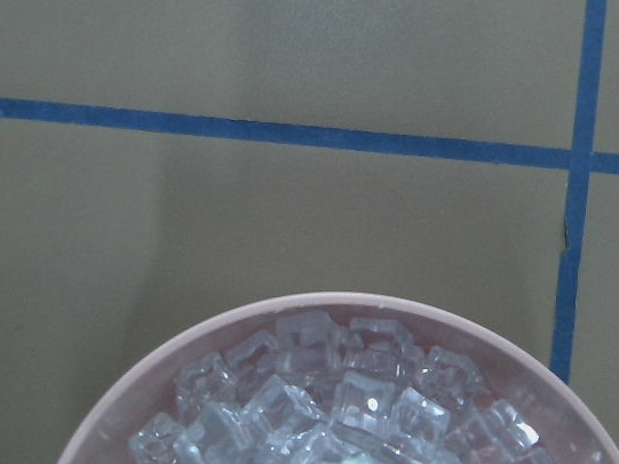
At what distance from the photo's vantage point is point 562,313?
0.266 meters

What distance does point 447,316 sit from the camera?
16.6 cm

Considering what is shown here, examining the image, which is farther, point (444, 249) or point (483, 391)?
point (444, 249)

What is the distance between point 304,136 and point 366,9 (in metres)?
0.070

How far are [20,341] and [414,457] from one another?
19.9 cm

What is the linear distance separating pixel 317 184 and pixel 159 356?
12.7 cm

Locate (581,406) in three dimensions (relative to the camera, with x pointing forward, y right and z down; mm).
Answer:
(167, 84, 54)

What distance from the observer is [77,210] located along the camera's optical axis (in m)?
0.265

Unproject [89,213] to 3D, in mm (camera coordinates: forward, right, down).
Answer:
(265, -112, -10)

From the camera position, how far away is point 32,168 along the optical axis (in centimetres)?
26.4

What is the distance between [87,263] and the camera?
0.265 m

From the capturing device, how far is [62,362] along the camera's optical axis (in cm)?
26.6

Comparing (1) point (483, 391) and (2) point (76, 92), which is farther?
(2) point (76, 92)

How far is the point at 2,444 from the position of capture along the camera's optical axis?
26.6 centimetres

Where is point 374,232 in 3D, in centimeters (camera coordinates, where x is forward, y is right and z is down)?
(26.5, 3.2, 0.0)

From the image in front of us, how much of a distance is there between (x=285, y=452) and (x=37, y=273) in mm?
155

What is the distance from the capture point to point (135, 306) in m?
0.265

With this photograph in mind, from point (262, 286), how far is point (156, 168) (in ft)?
0.263

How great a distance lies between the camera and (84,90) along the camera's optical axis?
26.4 centimetres

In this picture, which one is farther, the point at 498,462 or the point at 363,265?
the point at 363,265

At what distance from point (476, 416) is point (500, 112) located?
144mm
